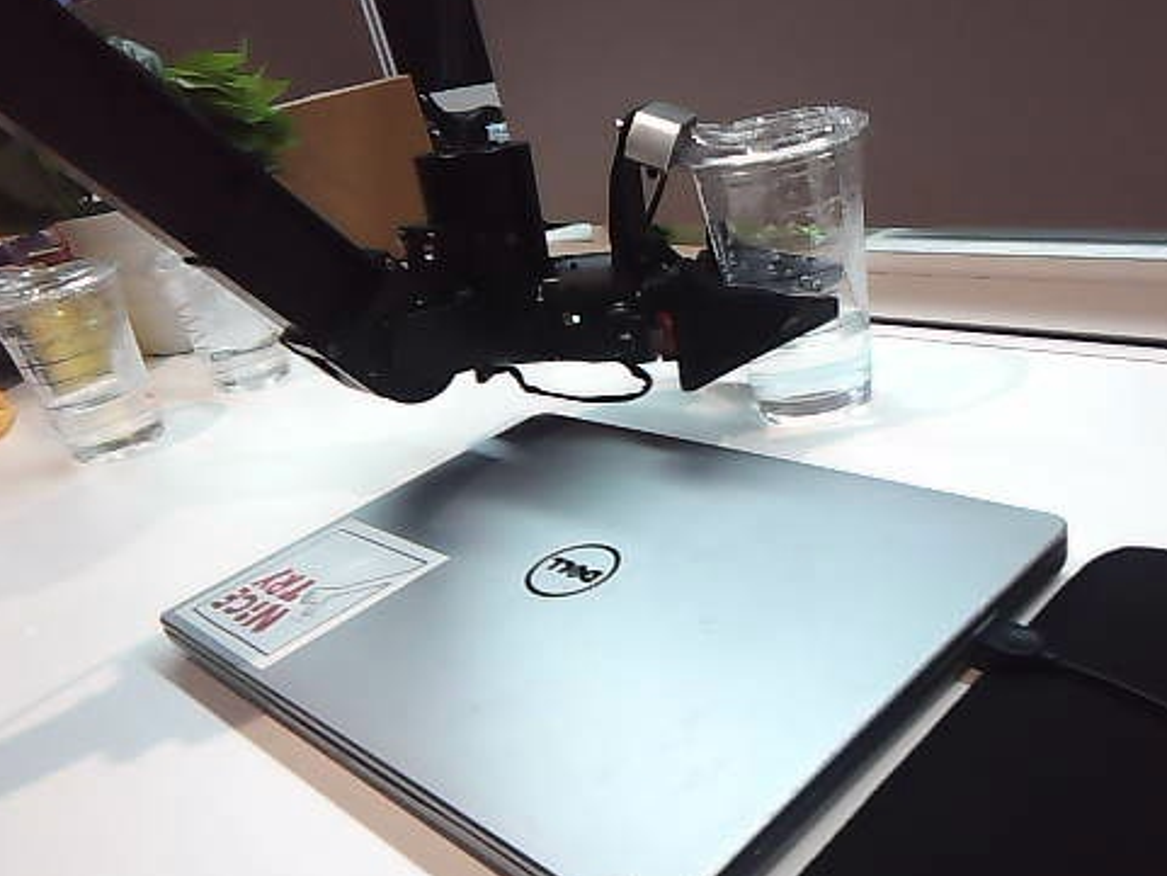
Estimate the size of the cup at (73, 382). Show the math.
Actual size ≈ 13.2 cm
Edge pixels: (37, 268), (97, 457)
Size in pixels = √((97 - 37)² + (457 - 268)²) = 198 px
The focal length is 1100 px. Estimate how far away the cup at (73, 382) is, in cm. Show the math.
Distance = focal length × actual size / size in pixels = 1100 × 13.2 / 198 = 73.3 cm
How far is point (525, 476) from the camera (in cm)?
55.3
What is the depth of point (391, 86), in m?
1.12
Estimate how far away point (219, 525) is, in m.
0.63
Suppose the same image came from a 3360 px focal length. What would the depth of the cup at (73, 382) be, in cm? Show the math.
Distance = focal length × actual size / size in pixels = 3360 × 13.2 / 198 = 224.0 cm
